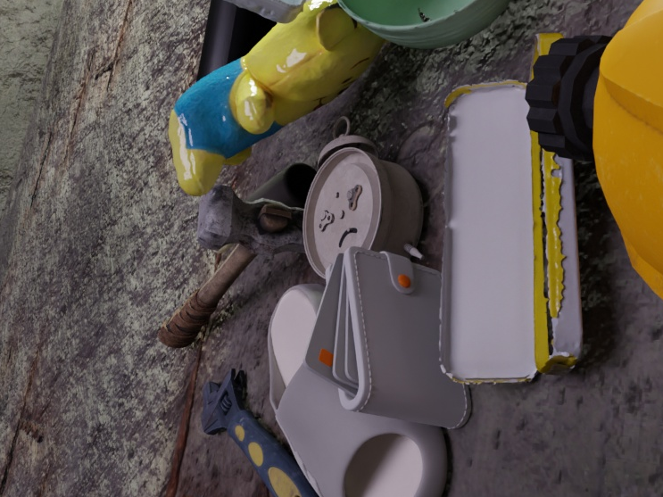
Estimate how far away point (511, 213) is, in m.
0.48
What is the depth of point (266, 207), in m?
0.81
